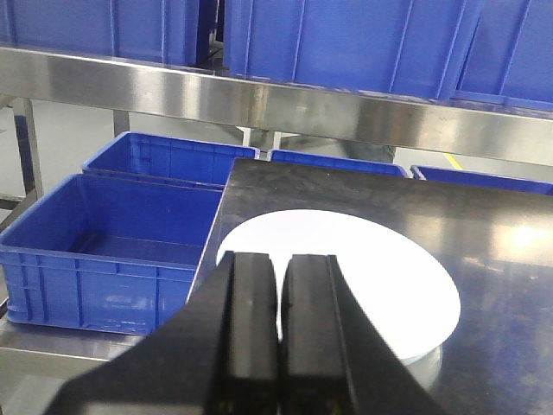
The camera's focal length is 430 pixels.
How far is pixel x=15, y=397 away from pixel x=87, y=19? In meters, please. 1.015 m
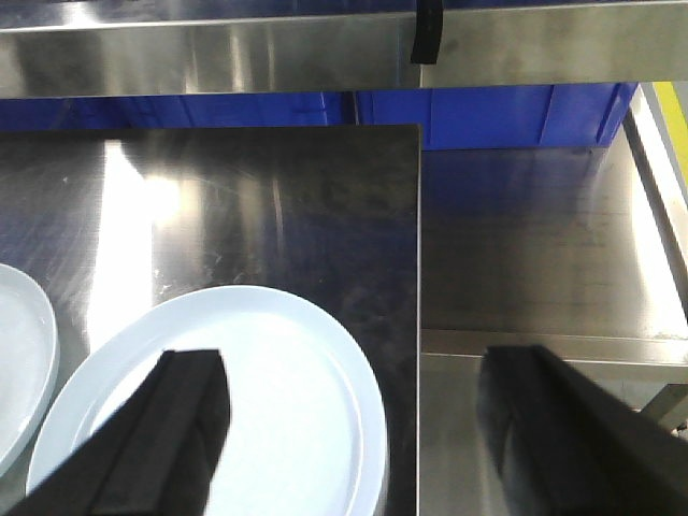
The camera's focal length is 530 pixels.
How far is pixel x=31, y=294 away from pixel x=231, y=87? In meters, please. 0.201 m
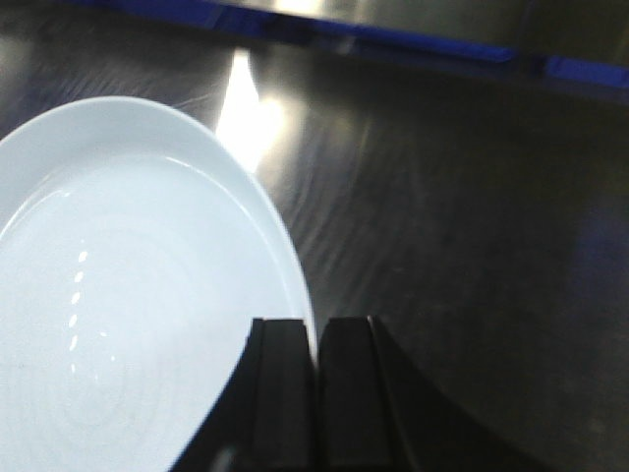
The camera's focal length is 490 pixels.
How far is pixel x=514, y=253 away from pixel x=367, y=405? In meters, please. 0.217 m
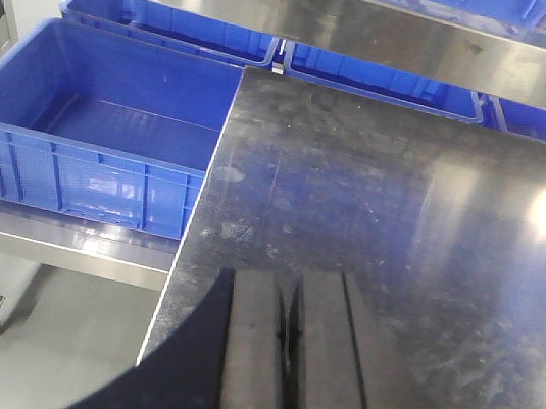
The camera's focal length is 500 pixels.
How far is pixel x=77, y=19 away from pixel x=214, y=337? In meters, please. 1.049 m
